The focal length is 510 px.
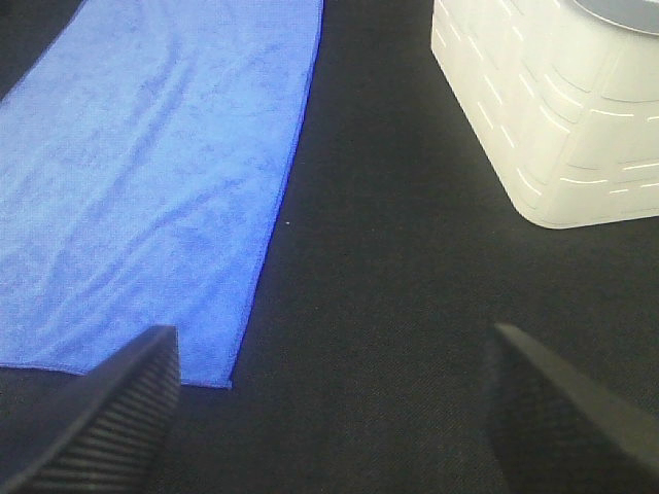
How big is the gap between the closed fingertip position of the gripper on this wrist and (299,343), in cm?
25.5

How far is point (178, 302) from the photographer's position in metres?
0.392

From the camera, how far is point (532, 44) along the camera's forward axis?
0.346m

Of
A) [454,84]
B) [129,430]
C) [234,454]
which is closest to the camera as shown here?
[129,430]

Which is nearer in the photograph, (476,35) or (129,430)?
(129,430)

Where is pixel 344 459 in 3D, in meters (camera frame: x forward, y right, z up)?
(0.324, 0.009, -0.144)

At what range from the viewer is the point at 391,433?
33.3 centimetres

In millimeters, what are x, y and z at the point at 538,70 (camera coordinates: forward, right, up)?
(346, 139, 106)

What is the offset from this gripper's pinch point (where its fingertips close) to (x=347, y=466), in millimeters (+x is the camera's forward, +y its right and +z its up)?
(201, 11, -116)

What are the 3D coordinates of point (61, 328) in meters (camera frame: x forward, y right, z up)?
(0.380, -0.196, -0.073)

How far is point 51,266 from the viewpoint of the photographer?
1.342 feet

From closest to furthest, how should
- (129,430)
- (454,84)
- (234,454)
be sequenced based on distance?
(129,430), (234,454), (454,84)

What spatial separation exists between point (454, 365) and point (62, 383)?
269 mm

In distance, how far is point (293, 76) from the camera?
0.540m

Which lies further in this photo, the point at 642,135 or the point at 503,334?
the point at 642,135

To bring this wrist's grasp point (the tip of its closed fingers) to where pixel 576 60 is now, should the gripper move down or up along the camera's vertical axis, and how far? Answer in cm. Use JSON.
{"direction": "up", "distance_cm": 13.1}

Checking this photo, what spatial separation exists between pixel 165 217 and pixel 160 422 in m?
0.349

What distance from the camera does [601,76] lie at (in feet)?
0.989

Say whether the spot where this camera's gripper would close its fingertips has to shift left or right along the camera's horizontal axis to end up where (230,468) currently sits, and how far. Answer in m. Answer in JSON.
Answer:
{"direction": "left", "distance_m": 0.062}

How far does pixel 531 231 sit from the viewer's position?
422 mm

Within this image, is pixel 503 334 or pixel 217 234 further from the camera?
pixel 217 234

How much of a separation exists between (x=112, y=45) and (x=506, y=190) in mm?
434

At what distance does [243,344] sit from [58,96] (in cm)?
32.9

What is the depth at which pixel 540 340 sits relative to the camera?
0.371 m

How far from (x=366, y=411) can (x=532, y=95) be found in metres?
0.244

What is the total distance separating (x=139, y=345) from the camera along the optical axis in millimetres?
103

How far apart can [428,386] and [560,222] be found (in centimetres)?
17.1
